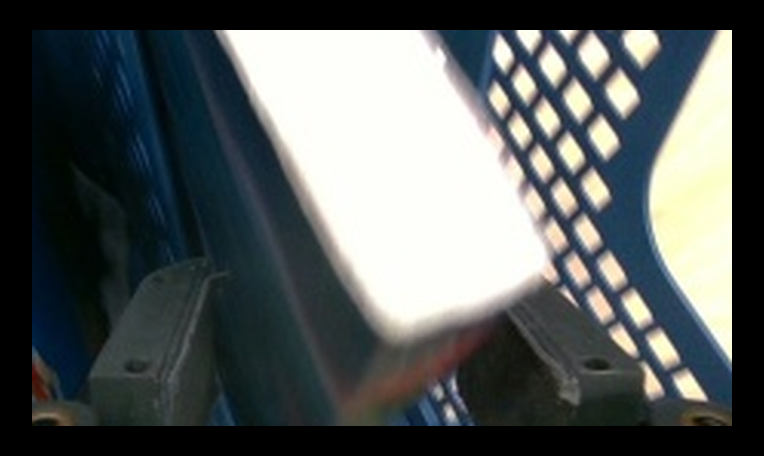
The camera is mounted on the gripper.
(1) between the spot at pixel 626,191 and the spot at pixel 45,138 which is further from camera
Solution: The spot at pixel 626,191.
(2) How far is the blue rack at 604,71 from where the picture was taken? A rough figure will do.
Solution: 0.25 meters.
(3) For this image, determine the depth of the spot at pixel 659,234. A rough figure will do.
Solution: 0.38 meters.
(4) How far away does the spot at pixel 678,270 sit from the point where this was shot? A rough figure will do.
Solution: 0.37 meters.
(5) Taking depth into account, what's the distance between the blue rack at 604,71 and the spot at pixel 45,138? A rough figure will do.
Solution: 0.20 meters.
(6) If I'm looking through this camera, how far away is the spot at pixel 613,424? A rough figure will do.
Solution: 0.07 meters.
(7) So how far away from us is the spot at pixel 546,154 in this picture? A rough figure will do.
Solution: 0.29 meters.
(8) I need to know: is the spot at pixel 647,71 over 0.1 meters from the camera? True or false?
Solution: True.
